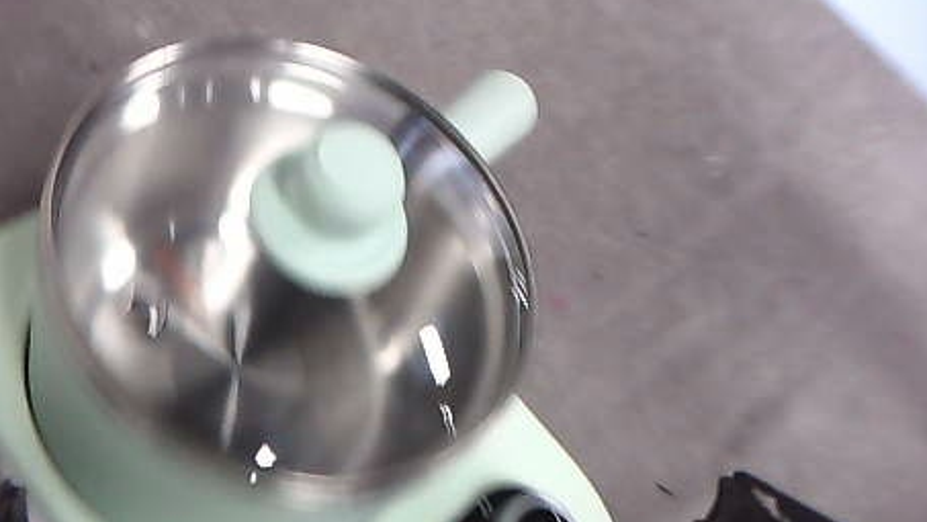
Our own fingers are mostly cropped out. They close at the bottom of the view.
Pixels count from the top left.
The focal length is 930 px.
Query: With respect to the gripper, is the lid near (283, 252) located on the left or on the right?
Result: left
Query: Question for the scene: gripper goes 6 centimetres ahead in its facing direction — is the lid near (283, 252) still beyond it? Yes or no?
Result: yes
